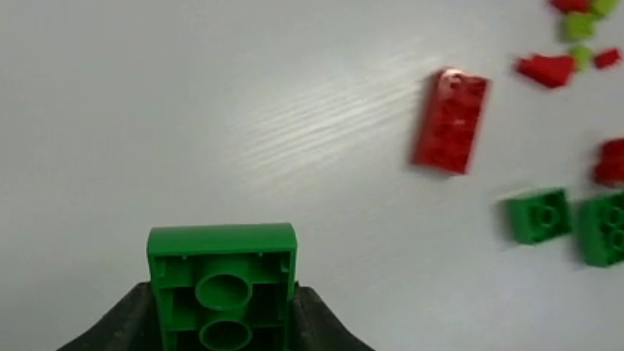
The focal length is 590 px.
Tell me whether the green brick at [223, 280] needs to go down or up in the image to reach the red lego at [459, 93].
Up.
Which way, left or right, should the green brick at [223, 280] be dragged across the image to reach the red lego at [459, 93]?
Right.
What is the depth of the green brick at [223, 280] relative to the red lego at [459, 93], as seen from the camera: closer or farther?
Closer.
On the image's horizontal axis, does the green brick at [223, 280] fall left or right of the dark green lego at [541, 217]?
Left.
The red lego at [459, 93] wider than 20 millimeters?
Yep.
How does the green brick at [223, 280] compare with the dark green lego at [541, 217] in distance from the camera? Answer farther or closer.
Closer.
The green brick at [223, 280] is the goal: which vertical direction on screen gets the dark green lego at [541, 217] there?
Down.
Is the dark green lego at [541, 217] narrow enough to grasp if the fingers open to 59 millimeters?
Yep.
